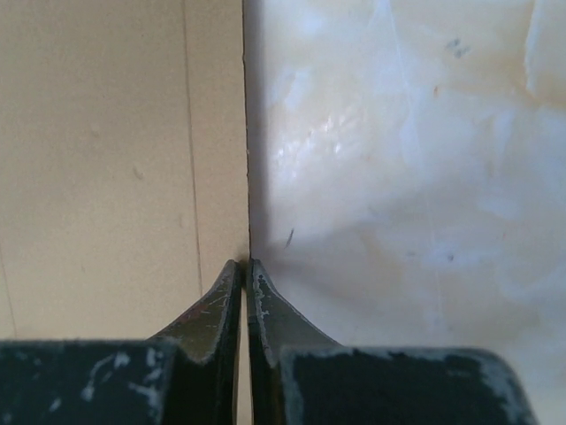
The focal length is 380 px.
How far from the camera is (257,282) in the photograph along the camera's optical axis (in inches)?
4.64

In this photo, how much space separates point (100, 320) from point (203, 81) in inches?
5.18

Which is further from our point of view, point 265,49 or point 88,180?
point 88,180

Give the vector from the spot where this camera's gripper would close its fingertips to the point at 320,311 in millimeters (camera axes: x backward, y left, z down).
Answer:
(-3, -29, 17)

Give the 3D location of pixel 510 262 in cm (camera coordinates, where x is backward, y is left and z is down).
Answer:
(-12.7, -7.3, 1.6)

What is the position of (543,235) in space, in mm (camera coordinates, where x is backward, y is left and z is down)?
(-122, -80, 7)

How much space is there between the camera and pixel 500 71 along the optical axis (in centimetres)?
11.7

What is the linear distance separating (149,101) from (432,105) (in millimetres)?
107

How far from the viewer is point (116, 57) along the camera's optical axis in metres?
0.155

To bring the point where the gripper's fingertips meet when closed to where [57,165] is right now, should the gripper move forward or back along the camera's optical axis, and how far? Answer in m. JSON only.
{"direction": "forward", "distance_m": 0.029}

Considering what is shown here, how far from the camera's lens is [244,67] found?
0.140 meters

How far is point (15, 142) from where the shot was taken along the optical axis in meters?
0.183

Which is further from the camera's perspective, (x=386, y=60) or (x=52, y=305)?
(x=52, y=305)

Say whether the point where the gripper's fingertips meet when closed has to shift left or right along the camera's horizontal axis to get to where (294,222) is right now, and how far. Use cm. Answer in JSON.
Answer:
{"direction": "right", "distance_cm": 1.9}

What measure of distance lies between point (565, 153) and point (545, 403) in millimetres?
83

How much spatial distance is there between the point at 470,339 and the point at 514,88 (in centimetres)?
8.2

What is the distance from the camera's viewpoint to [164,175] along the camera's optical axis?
160 millimetres

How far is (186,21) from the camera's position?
5.61 inches

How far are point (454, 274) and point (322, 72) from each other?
3.23 inches

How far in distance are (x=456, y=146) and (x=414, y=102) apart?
0.76 inches

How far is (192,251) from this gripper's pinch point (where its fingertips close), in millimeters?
29

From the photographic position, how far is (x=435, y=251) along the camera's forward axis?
5.24 inches

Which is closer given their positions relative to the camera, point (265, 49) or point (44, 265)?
point (265, 49)

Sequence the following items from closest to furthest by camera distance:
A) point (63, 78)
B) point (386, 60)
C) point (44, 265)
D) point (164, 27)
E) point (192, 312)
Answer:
point (192, 312) < point (386, 60) < point (164, 27) < point (63, 78) < point (44, 265)

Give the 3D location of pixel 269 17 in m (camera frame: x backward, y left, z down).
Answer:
(-0.134, 0.005, -0.068)

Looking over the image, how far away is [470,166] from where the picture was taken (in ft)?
0.408

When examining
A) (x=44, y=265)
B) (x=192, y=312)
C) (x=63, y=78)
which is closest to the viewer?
(x=192, y=312)
